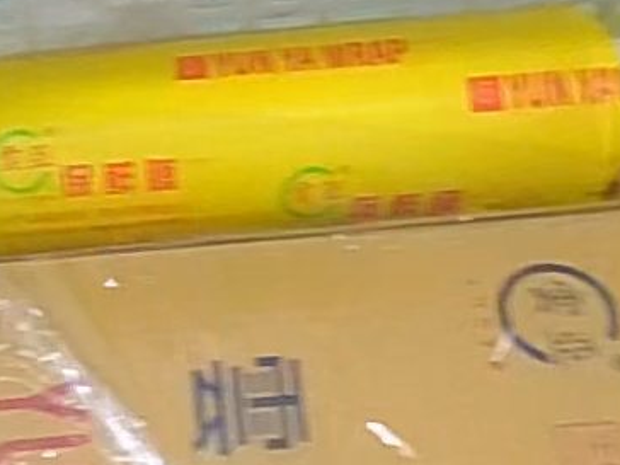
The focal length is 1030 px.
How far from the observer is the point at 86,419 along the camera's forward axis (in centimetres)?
36.2

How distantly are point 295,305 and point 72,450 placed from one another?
0.099m

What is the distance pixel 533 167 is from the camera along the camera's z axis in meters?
0.468

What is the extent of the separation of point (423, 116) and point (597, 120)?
75 mm

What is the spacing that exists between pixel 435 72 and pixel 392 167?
0.046m

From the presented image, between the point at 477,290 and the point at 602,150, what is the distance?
11.0 centimetres

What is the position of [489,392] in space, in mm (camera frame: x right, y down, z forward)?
(63, 56, 378)

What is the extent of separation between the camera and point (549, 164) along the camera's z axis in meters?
0.468

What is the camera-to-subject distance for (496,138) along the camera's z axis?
464mm

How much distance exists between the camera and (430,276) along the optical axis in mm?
403

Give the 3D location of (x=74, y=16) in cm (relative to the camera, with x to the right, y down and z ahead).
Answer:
(-11.8, -10.8, 50.1)

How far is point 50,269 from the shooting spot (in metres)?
0.391

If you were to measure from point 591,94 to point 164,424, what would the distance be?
24.0 centimetres

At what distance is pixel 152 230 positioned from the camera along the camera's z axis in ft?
1.468

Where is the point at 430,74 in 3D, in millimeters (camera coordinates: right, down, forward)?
(52, -70, 461)

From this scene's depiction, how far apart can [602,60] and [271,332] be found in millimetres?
199

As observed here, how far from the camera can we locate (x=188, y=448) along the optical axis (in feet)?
1.173

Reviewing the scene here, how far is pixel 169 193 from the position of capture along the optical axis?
0.449 m
